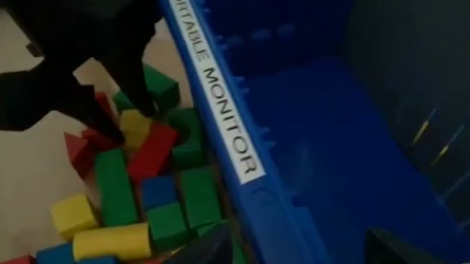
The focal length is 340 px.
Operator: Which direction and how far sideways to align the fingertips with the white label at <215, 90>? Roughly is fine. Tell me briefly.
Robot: About 3 centimeters left, I think.
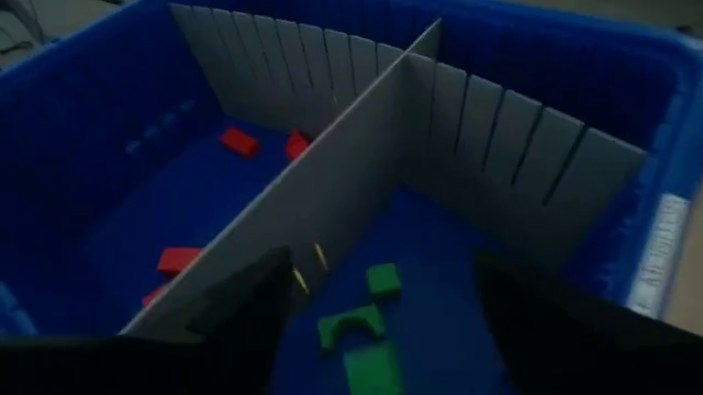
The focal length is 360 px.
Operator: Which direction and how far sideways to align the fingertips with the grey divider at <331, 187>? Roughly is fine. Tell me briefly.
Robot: About 3 centimeters left, I think.
